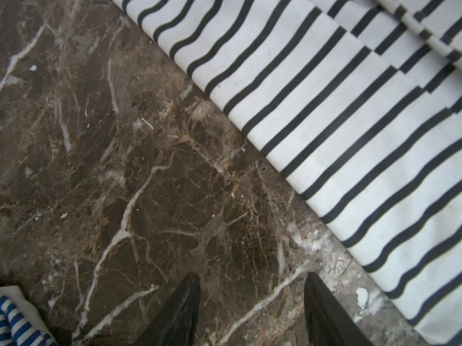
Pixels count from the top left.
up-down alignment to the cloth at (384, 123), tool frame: Up: 5.9 cm.
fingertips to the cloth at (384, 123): 11.7 cm.
